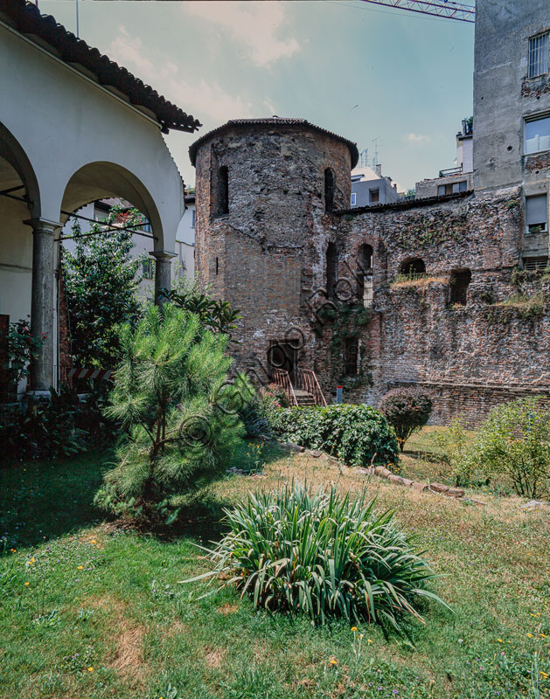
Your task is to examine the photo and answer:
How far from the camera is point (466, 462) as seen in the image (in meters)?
8.14

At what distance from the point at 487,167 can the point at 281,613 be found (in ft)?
59.1

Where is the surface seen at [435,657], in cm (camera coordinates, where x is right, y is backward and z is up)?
(114, -300, -220)

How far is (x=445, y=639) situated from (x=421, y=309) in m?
14.9

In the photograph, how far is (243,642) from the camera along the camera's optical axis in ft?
10.0

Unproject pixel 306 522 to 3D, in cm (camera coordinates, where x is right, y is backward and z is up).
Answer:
(28, -373, -154)

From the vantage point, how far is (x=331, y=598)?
335 cm

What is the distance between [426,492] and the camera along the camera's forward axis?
7074 millimetres

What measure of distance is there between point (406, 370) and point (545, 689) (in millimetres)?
14854

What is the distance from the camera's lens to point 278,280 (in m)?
17.5

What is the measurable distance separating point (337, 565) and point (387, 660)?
736 mm

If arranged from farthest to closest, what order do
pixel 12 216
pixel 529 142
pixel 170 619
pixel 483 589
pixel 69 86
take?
pixel 529 142
pixel 12 216
pixel 69 86
pixel 483 589
pixel 170 619

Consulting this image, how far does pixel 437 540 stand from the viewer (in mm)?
4906

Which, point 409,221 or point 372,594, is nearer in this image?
point 372,594

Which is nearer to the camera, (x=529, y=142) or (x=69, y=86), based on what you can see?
(x=69, y=86)

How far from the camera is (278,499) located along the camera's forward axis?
4199mm

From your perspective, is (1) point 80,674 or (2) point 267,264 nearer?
(1) point 80,674

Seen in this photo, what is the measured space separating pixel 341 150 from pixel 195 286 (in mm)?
9105

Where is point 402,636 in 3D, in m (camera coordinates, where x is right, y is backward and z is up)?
(0.98, -3.21, -2.20)

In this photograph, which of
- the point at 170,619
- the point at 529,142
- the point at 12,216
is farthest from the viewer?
the point at 529,142

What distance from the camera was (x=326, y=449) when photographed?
31.3 feet

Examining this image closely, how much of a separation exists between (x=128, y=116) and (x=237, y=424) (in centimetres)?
633

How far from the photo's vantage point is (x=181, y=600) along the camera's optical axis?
11.4ft
